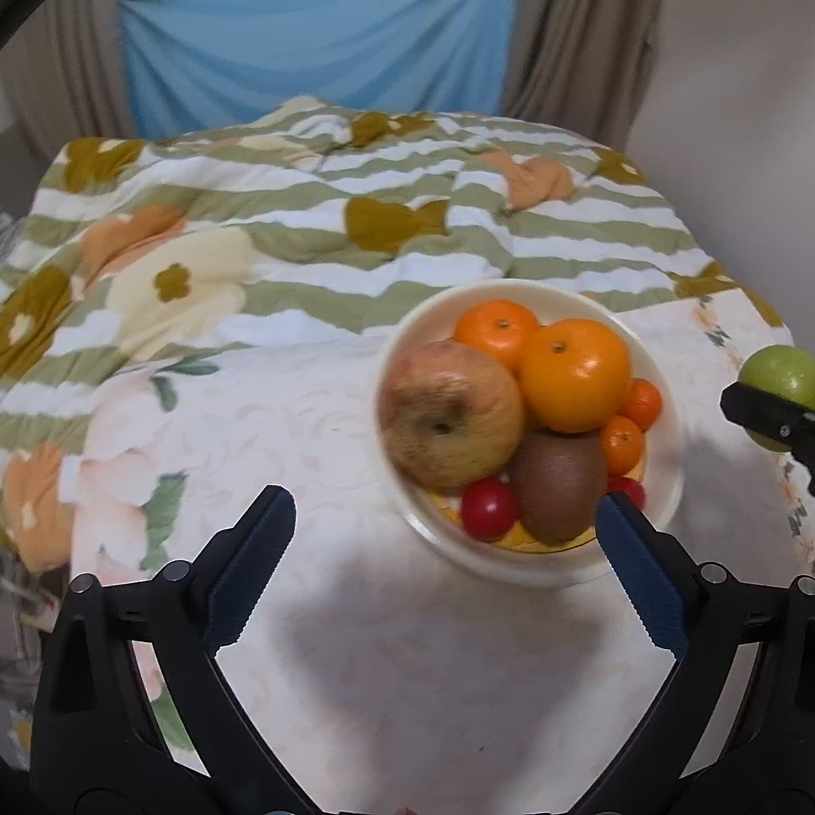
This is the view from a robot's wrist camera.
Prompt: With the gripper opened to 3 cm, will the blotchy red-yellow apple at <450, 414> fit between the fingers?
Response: nope

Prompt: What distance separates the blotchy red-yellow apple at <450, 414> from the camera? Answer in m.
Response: 0.166 m or so.

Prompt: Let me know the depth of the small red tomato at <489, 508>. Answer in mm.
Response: About 182 mm.

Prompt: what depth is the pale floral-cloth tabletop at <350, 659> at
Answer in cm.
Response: Around 15.9 cm.

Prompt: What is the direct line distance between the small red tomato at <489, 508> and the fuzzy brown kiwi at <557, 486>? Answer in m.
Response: Looks like 0.035 m.

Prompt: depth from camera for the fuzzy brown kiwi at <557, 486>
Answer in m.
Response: It's roughly 0.179 m from the lens.

